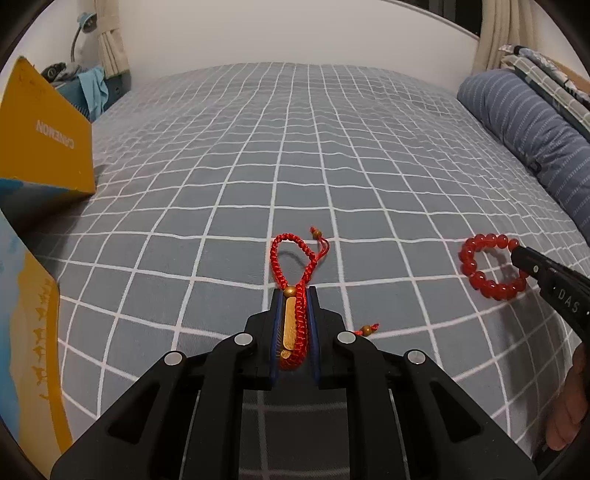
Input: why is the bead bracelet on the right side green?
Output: it's not green, the bead bracelet on the right is red.
Input: pixel (441, 354) further than 200 millimeters from cam
Answer yes or no.
Output: no
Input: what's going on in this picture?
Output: a black two-fingered gripper is holding a red braided cord with a yellow piece over a grey checked bed, with a red bead bracelet, a yellow and blue box and a striped pillow around it.
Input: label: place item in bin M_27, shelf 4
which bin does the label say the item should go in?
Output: bin M_27
Input: Depth reading at pixel (342, 225)? Give it in millimetres.
Output: about 174 millimeters
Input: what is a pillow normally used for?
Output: resting your head on
Input: In this picture, how far from the camera is the grey checked bed sheet at pixel (295, 155)? Give it in millimetres.
Output: about 258 millimeters
Input: What distance separates pixel (208, 262) from the camera? Give it in millimetres.
Output: about 145 millimeters
